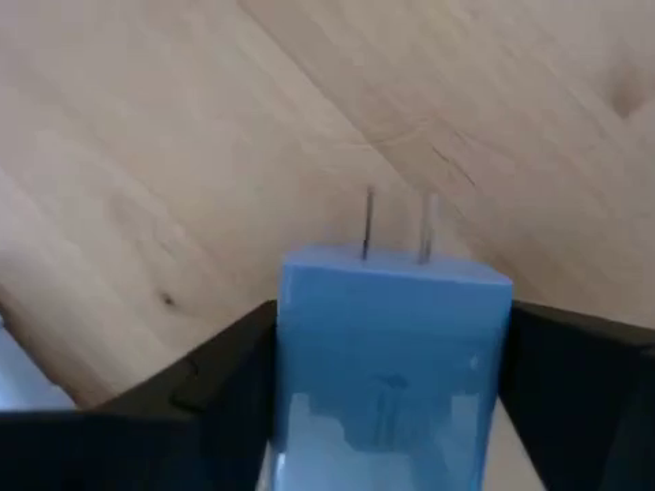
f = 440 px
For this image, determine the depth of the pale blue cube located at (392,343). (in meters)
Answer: 0.081 m.
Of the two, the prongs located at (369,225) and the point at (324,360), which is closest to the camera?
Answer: The point at (324,360).
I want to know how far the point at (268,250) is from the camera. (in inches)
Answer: 4.4 in.
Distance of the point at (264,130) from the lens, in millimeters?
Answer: 107 mm.
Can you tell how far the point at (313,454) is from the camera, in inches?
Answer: 3.3 in.
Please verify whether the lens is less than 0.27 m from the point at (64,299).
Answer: Yes.
